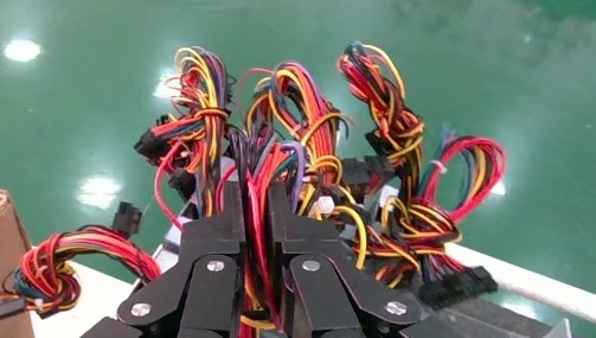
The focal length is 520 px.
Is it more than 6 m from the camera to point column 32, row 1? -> No
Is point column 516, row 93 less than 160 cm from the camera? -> No
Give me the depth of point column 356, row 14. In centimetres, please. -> 333.4 cm from the camera.
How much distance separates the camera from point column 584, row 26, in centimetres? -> Close to 372.8 cm.
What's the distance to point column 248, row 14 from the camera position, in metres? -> 3.056 m, roughly.
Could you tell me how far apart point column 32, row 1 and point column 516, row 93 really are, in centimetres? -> Around 262.1 cm, point to point.
